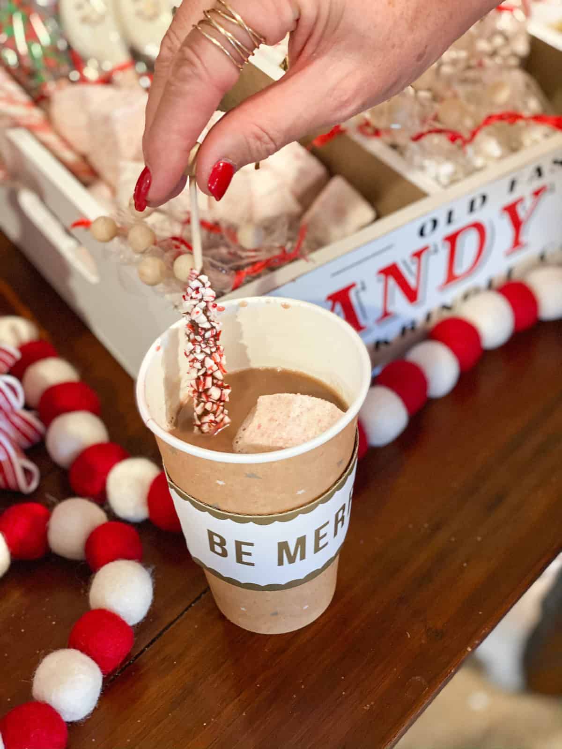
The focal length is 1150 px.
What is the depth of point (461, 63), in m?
0.658
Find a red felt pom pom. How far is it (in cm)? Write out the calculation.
Position in the image: (103, 638)
Opposite edges: (78, 620), (126, 657)
Span in pixels = √((126 - 78)² + (657 - 620)²) = 61 px
Actual span ≈ 2.5 cm
Distance from the camera = focal length × actual span / span in pixels = 1150 × 2.5 / 61 = 47.1 cm
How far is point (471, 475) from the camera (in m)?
0.556
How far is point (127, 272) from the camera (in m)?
0.551
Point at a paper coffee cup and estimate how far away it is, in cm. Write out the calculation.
Position in the image: (265, 491)
Opposite edges: (259, 297), (265, 632)
Span in pixels = √((265 - 259)² + (632 - 297)²) = 335 px
Actual span ≈ 13.5 cm
Distance from the camera = focal length × actual span / span in pixels = 1150 × 13.5 / 335 = 46.3 cm
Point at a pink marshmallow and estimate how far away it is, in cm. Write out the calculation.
Position in the image: (284, 422)
Opposite edges: (234, 438), (336, 407)
Span in pixels = √((336 - 234)² + (438 - 407)²) = 107 px
Actual span ≈ 4.3 cm
Distance from the camera = focal length × actual span / span in pixels = 1150 × 4.3 / 107 = 46.2 cm
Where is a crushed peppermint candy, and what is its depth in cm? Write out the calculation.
Position in the image: (204, 356)
Opposite edges: (194, 269), (212, 434)
Span in pixels = √((212 - 194)² + (434 - 269)²) = 166 px
Actual span ≈ 6.4 cm
Distance from the camera = focal length × actual span / span in pixels = 1150 × 6.4 / 166 = 44.3 cm
